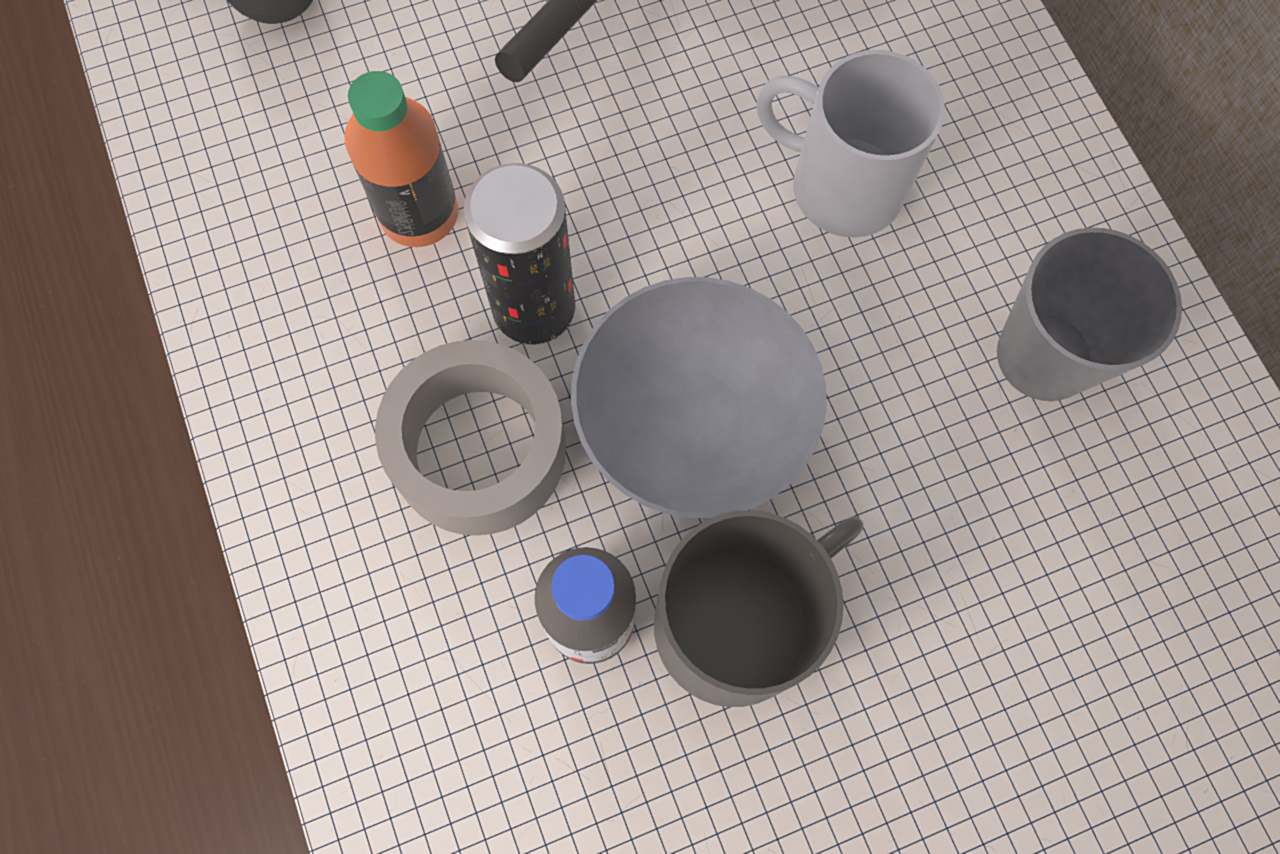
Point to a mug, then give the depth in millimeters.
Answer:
(749, 606), 631 millimeters

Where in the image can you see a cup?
(1088, 314)

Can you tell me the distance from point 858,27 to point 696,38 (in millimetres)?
114

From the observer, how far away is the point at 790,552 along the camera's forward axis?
588 mm

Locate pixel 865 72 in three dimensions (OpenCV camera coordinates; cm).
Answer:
(13.7, -21.6, 65.8)

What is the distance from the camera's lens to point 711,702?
24.01 inches

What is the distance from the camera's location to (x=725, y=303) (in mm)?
657

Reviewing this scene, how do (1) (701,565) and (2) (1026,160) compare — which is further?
(2) (1026,160)

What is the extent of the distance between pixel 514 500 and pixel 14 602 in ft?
3.211

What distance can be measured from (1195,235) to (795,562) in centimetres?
48.2

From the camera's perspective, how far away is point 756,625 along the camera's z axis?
2.060 feet

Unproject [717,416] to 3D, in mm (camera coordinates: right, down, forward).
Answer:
(48, -6, 667)

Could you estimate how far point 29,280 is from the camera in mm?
1419

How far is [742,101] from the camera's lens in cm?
74.0

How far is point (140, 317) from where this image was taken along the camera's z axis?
4.609 ft

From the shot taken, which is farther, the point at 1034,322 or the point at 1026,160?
the point at 1026,160

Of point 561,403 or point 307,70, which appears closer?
point 561,403

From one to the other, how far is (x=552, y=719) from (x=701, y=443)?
18.5cm

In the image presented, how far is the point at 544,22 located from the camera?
675mm
